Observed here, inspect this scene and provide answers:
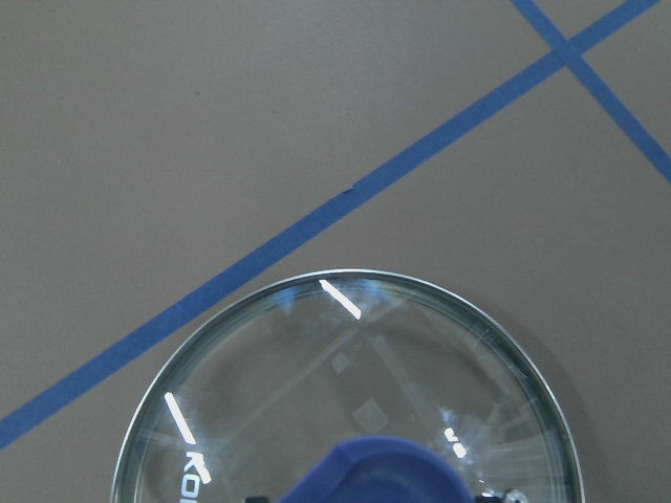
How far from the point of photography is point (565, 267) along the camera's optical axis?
224 millimetres

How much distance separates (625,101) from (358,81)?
0.442 feet

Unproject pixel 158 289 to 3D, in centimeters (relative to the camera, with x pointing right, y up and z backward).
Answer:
(-7.7, -1.6, -21.1)

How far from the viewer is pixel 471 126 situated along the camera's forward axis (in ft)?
0.77

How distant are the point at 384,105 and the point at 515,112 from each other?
0.07m

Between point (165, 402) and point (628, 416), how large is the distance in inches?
7.86

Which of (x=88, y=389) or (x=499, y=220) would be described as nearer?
(x=88, y=389)

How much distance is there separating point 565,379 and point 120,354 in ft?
0.63

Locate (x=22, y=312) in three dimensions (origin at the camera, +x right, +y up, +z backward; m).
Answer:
(-0.133, -0.025, -0.206)

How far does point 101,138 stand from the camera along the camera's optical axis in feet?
0.73

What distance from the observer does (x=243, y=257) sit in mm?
216

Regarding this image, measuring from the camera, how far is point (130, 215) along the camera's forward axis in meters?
0.22

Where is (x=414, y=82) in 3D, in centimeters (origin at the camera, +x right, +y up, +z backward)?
(3.9, 8.4, -23.7)

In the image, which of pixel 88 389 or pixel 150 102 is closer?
pixel 88 389

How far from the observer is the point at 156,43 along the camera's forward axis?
9.19 inches

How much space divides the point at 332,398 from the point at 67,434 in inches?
4.29

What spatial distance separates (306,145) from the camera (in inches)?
8.97

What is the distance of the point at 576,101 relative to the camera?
241 millimetres

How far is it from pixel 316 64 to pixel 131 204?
0.11m

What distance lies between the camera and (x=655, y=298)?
0.22m

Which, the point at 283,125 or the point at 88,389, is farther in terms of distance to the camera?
the point at 283,125
